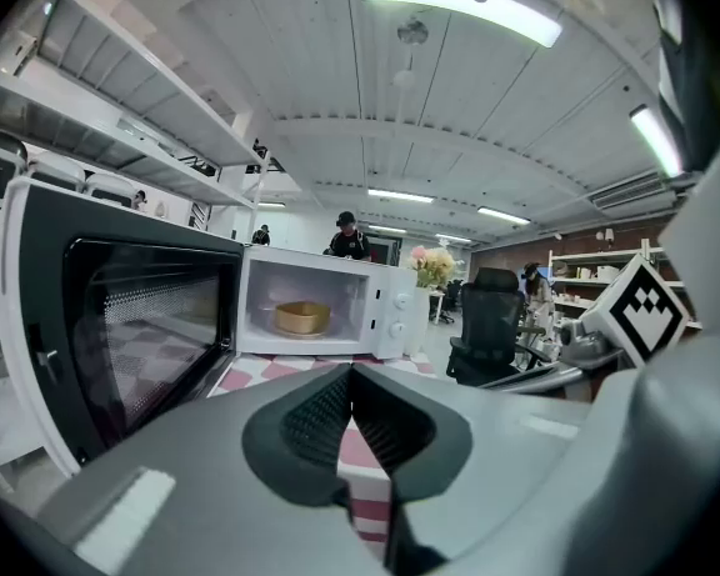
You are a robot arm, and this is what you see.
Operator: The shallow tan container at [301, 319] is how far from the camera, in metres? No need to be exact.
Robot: The shallow tan container at [301, 319] has a depth from the camera of 0.44 m.
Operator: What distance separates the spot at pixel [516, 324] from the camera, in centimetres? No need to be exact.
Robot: The z-distance from the camera to the spot at pixel [516, 324] is 118 cm.
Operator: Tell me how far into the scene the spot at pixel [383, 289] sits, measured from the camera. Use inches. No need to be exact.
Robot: The spot at pixel [383, 289] appears at a camera distance of 19 in.
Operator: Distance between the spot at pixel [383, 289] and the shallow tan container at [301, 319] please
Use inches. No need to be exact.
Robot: The distance of the spot at pixel [383, 289] from the shallow tan container at [301, 319] is about 8 in.
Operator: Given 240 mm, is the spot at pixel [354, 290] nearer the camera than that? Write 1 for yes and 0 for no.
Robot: 0
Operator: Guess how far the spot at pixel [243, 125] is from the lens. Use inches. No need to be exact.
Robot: Looking through the camera, the spot at pixel [243, 125] is about 56 in away.
